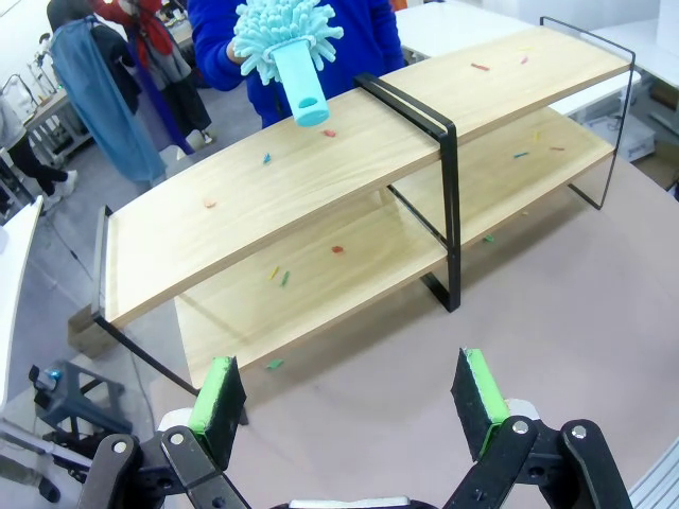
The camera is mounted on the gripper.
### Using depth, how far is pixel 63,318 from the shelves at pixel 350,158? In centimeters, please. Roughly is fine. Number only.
257

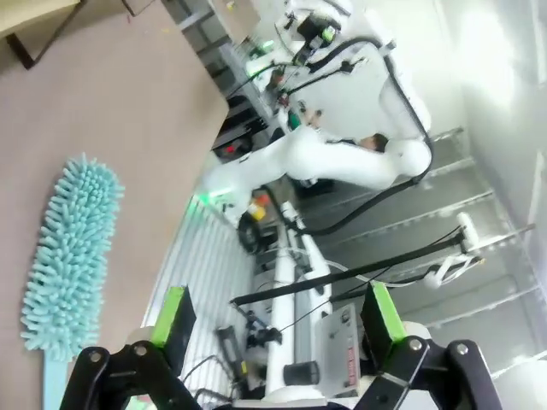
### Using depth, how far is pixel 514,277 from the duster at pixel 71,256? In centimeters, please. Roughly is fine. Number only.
304

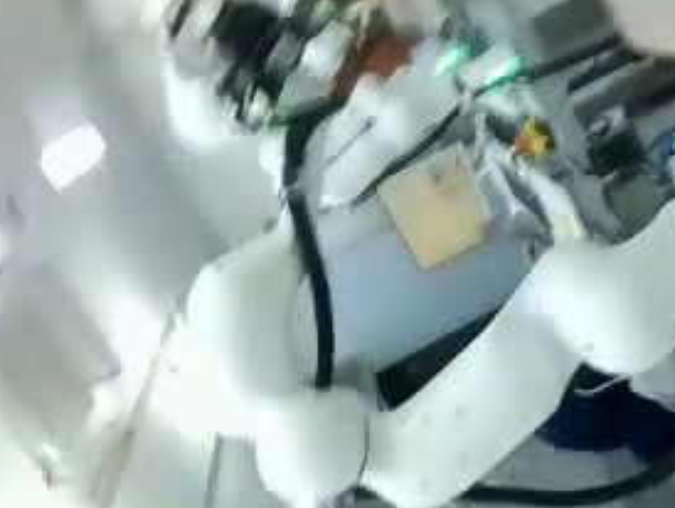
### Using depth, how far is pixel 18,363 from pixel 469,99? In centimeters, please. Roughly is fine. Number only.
153

